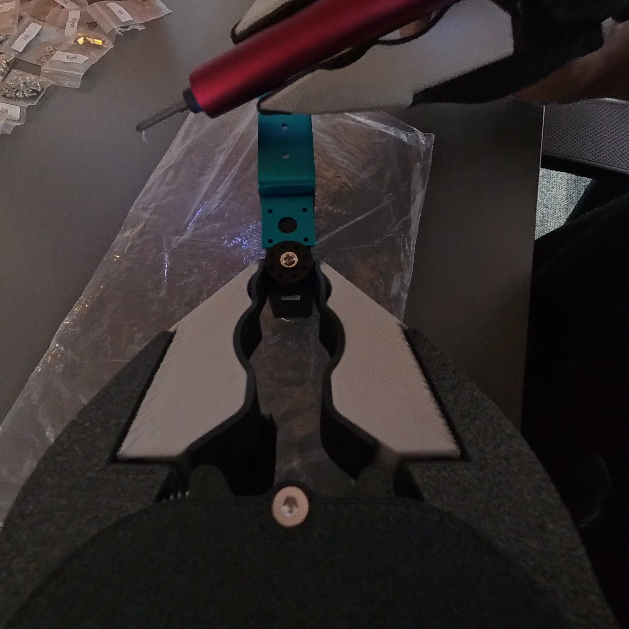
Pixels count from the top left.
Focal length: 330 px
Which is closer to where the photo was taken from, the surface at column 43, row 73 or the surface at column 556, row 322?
The surface at column 556, row 322.

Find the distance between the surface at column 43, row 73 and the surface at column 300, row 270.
Roughly 293 mm.

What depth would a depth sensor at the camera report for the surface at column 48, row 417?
Roughly 155 mm.

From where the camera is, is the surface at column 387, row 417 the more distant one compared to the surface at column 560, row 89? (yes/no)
No.

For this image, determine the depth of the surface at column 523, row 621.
Roughly 45 mm.

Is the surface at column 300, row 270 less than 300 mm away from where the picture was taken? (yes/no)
Yes.

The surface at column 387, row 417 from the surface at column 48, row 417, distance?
Roughly 170 mm.

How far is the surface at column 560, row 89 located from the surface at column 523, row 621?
Roughly 250 mm.

